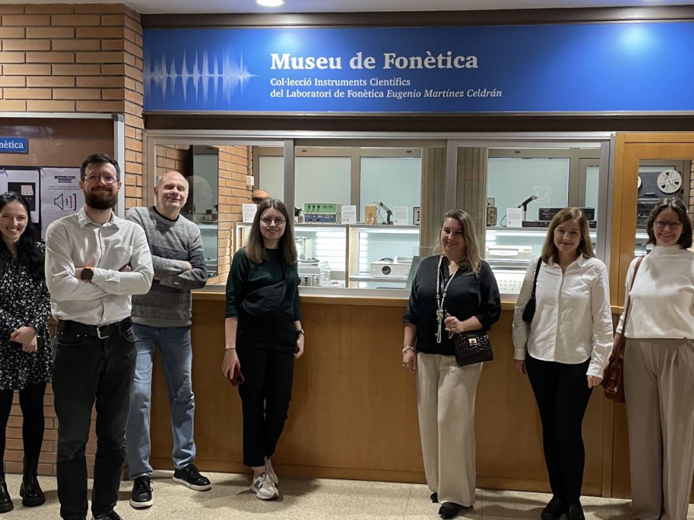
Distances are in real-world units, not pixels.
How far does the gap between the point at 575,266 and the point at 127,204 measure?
274 centimetres

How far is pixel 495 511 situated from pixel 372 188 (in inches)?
86.5

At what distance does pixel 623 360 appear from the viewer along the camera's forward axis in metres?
3.45

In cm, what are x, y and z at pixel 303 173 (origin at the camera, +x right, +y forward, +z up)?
(-28, 438, 57)

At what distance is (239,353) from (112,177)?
124cm

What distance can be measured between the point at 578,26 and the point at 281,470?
10.8ft

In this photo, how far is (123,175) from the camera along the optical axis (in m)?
4.18

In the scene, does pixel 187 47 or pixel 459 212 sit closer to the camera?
pixel 459 212

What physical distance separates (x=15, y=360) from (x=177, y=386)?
2.89 feet

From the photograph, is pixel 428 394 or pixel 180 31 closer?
pixel 428 394

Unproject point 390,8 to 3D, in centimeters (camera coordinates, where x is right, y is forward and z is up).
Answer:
(27, 403, 155)

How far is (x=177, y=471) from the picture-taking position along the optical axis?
410cm

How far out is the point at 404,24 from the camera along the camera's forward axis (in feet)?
13.3

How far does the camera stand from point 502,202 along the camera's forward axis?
13.9ft

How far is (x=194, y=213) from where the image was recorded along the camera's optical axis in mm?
4551

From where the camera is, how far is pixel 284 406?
3.85m

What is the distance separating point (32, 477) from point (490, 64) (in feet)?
11.7

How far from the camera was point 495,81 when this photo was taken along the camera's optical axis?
155 inches

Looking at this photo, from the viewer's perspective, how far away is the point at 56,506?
378 centimetres

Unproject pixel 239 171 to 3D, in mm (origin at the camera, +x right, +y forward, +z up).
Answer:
(-726, 4536, 605)
